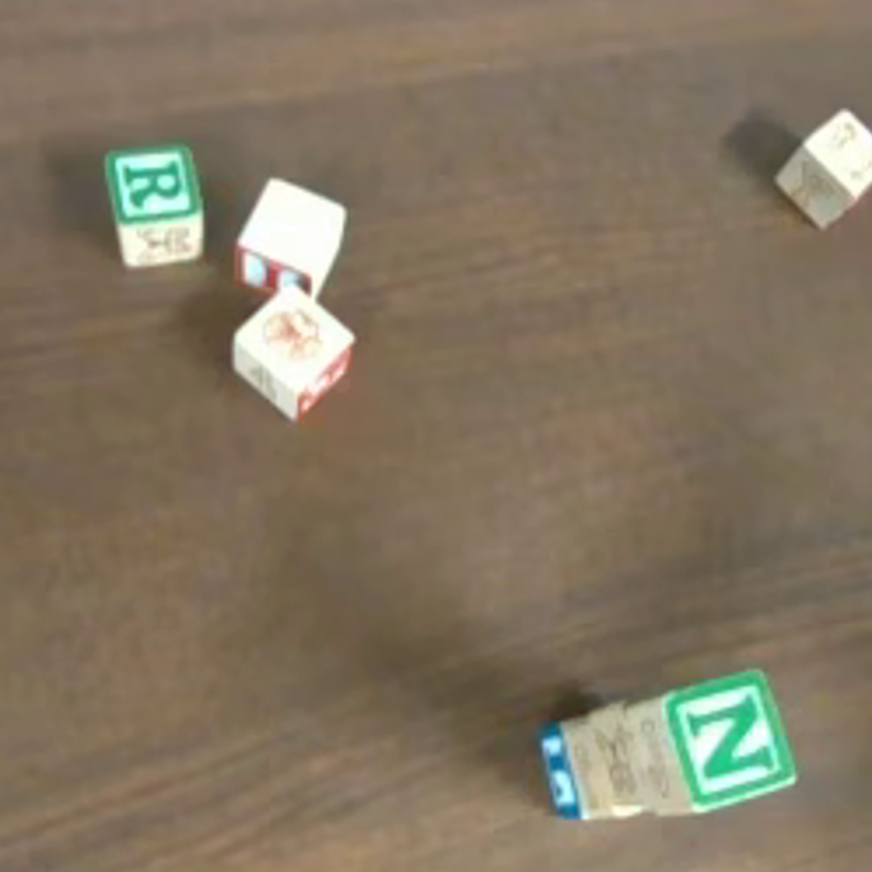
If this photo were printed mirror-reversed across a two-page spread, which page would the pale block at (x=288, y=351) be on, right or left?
right
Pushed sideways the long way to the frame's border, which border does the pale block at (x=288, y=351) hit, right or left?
right
